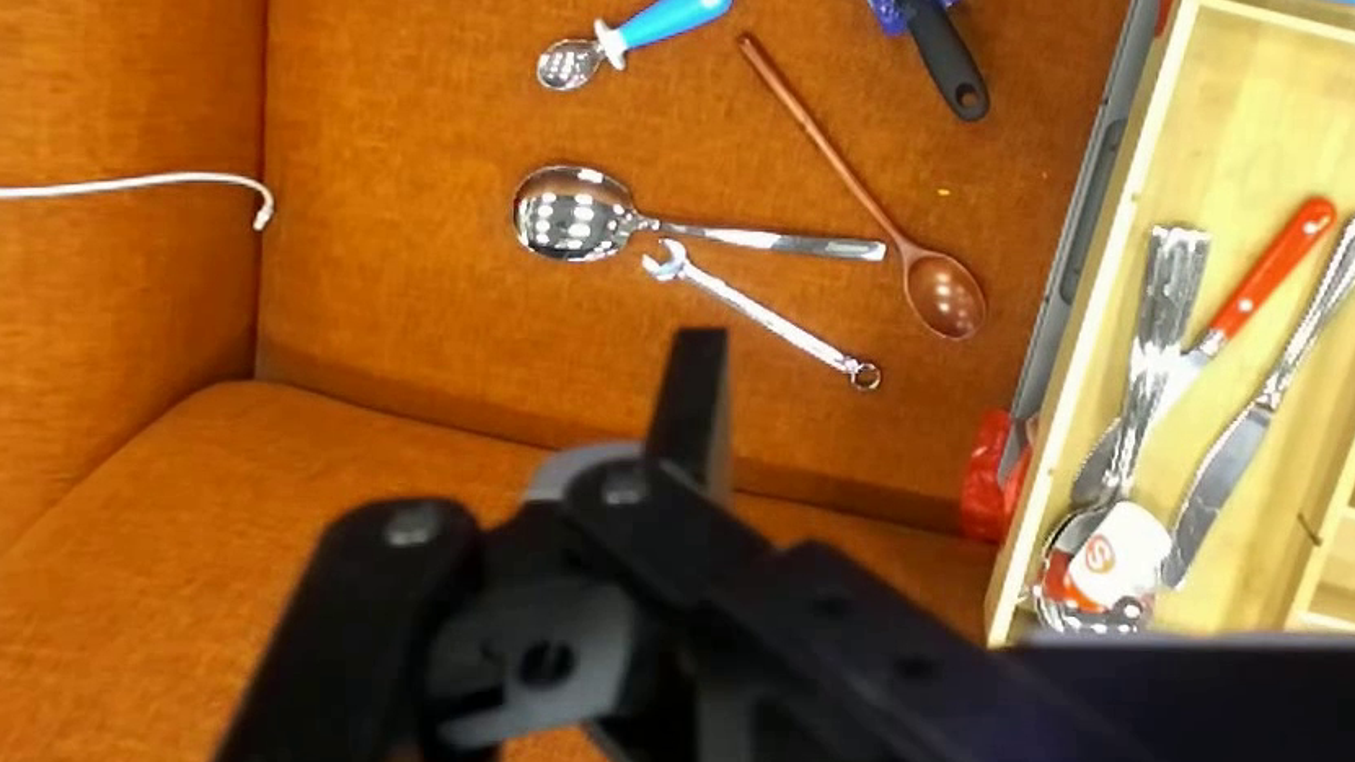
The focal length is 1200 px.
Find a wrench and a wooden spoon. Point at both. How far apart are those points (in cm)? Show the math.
Wrench: at (670, 268), depth ≈ 76.7 cm
Wooden spoon: at (946, 297), depth ≈ 75.3 cm
Gap in the image plane ≈ 17.6 cm
Depth gap = 76.7 − 75.3 = 1.4 cm
Straight-line distance = √(gap in the image plane² + depth gap²) = √(17.6² + 1.4²) = 17.7 cm
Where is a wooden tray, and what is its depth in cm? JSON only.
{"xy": [1302, 105], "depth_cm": 60.6}
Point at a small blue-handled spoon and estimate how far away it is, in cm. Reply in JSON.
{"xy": [700, 4], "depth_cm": 70.4}
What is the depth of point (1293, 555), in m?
0.64
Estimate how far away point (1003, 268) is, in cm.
75.8
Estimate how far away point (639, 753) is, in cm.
11.1
